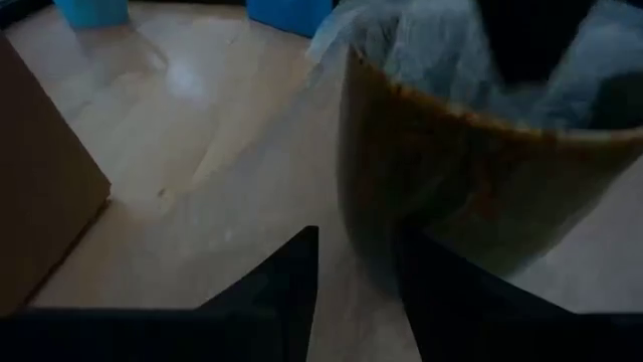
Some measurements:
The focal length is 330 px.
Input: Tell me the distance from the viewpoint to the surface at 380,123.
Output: Approximately 91mm.
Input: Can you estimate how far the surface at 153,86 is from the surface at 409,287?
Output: Approximately 313mm.
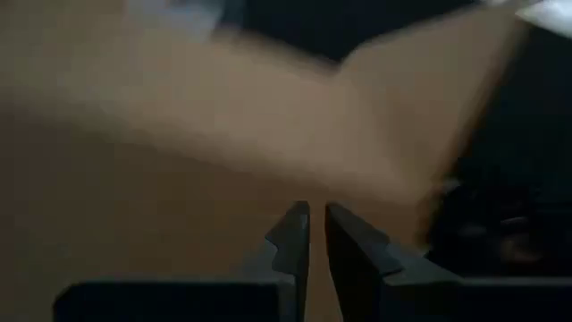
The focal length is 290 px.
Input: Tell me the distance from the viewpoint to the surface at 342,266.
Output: Approximately 80mm.
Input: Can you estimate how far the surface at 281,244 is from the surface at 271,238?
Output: Approximately 5mm.
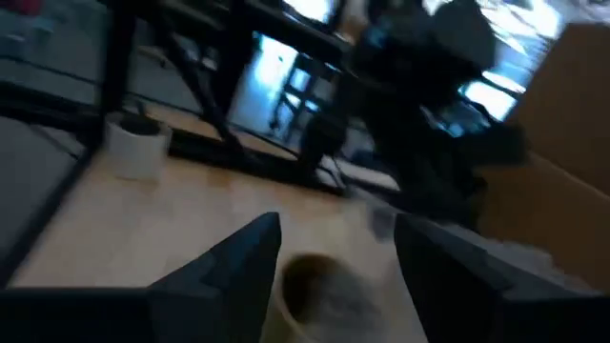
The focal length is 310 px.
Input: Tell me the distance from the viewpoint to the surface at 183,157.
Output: Approximately 582mm.
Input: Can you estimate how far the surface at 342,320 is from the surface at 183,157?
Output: Approximately 436mm.
